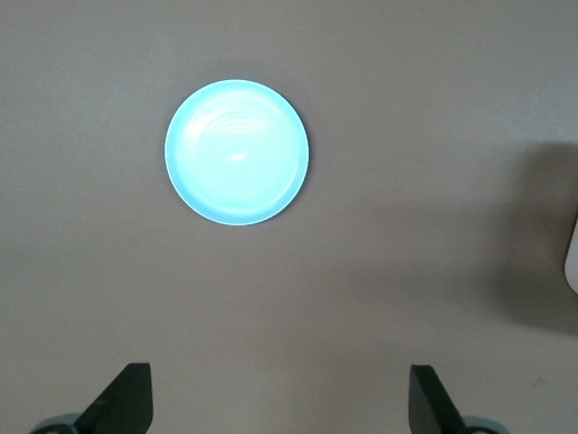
Input: please estimate depth for pixel [166, 213]
Tell me briefly.
Output: I'd estimate 23.6 inches.
Input: depth from camera for pixel [241, 249]
Tell me briefly.
Output: I'd estimate 23.6 inches.
Input: i need the depth for pixel [292, 259]
Tell me briefly.
Output: The camera is 23.5 inches from pixel [292, 259].
Input: Can you tell how far pixel [419, 344] is from the camera? Tell me briefly.
Output: It's 23.8 inches away.
Input: How far back from the lens is pixel [189, 326]? Tell me briefly.
Output: It's 24.4 inches away.
